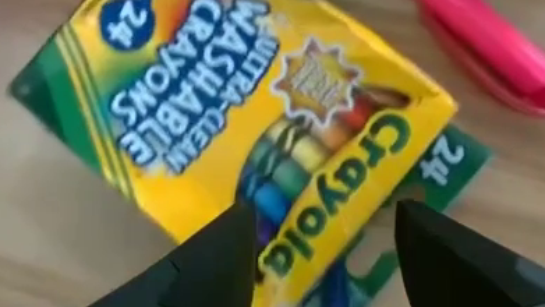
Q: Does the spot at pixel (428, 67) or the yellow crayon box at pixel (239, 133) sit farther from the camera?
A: The spot at pixel (428, 67).
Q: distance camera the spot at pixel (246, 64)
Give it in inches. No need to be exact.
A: Approx. 4 in.
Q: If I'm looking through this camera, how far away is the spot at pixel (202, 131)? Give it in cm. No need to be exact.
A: Approx. 11 cm.
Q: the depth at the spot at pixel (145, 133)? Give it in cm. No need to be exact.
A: Approx. 11 cm.
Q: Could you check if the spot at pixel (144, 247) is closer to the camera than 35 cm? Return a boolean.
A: True
